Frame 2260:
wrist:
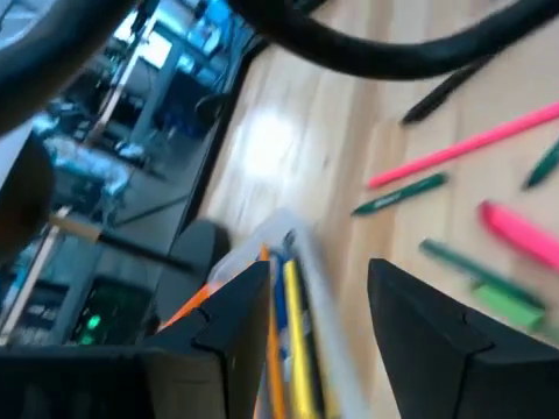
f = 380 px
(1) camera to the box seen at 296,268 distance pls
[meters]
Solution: 0.34
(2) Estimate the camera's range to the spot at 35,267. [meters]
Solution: 2.88
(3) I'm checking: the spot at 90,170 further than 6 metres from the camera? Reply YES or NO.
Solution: NO.
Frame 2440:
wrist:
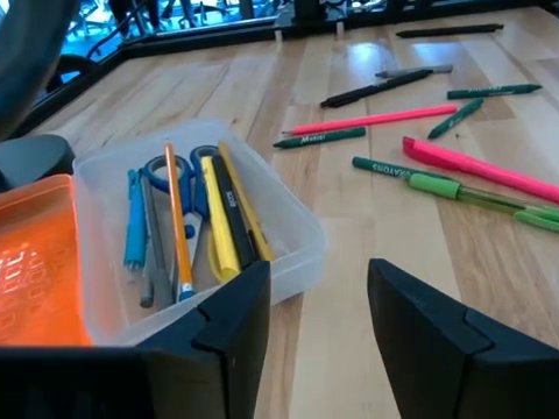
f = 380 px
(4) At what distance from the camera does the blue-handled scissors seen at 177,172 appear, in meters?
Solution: 0.32
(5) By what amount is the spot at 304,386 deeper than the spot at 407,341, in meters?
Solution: 0.10
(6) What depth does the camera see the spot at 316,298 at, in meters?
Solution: 0.22
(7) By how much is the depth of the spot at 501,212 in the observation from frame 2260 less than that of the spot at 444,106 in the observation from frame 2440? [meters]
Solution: 0.14
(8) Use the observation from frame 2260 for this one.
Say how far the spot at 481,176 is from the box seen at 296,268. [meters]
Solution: 0.17
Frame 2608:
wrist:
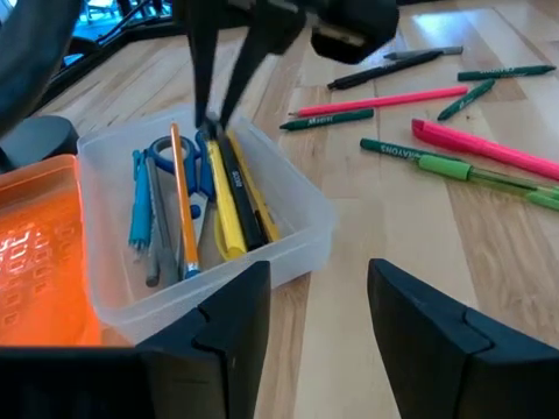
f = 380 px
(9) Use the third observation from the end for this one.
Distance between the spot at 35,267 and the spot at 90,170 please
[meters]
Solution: 1.05
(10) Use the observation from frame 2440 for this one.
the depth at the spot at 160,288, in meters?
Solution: 0.22
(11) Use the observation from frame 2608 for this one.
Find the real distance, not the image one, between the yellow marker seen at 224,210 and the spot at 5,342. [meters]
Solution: 0.14
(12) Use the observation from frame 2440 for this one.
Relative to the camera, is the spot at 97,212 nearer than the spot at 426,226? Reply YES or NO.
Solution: NO.
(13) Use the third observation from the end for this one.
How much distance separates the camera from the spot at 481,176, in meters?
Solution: 0.26
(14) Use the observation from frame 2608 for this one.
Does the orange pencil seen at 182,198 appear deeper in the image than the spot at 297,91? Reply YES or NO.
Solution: NO.
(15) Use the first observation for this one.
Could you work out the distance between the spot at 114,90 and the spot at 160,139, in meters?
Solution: 0.56
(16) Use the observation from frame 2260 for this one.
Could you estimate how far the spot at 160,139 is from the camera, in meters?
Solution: 3.59
